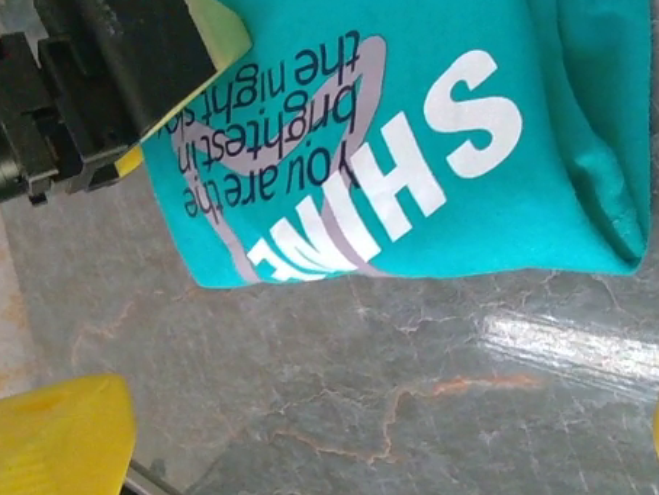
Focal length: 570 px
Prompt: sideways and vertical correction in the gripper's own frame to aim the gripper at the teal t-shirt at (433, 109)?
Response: Right: 1.1 cm, up: 2.1 cm.

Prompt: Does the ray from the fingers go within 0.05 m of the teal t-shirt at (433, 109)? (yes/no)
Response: yes

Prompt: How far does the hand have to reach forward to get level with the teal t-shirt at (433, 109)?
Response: 8.8 cm.

